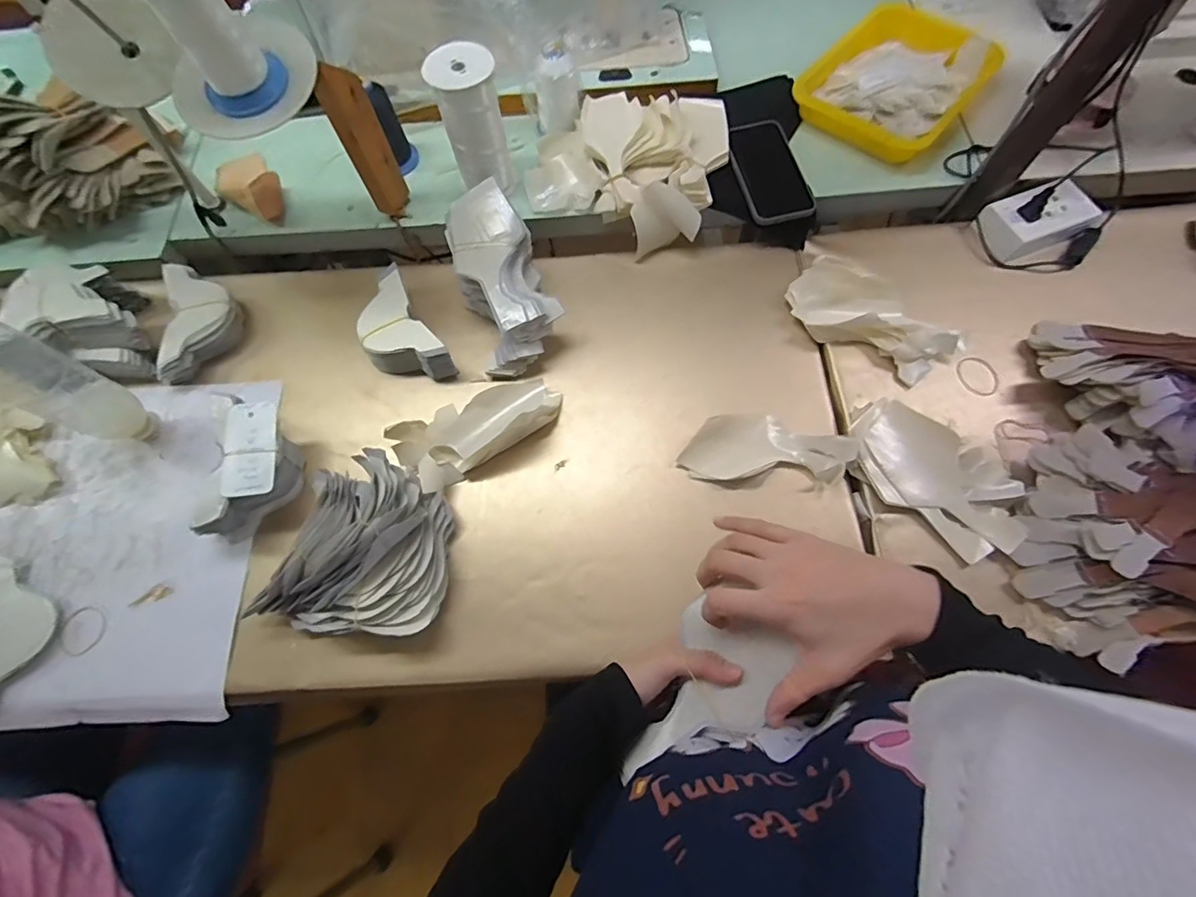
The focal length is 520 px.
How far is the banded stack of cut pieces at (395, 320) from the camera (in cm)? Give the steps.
Endpoints: (387, 268), (454, 377)
Physical size ≈ 16.0 cm
Size in the image = sqrt((454 - 387)^2 + (377 - 268)^2) = 128 px
Depth = focal length * physical size / size in the image = 520 * 16.0 / 128 = 65.0 cm
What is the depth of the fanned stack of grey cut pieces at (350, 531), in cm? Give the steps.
Endpoints: (244, 610), (440, 609)
Physical size ≈ 20.3 cm
Size in the image = sqrt((440 - 244)^2 + (610 - 609)^2) = 196 px
Depth = focal length * physical size / size in the image = 520 * 20.3 / 196 = 53.9 cm
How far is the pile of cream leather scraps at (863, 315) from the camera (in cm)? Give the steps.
Endpoints: (793, 281), (950, 359)
Physical size ≈ 21.3 cm
Size in the image = sqrt((950 - 793)^2 + (359 - 281)^2) = 175 px
Depth = focal length * physical size / size in the image = 520 * 21.3 / 175 = 63.3 cm
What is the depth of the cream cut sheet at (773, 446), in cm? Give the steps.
Endpoints: (683, 448), (859, 447)
Physical size ≈ 19.7 cm
Size in the image = sqrt((859 - 683)^2 + (448 - 447)^2) = 176 px
Depth = focal length * physical size / size in the image = 520 * 19.7 / 176 = 58.2 cm
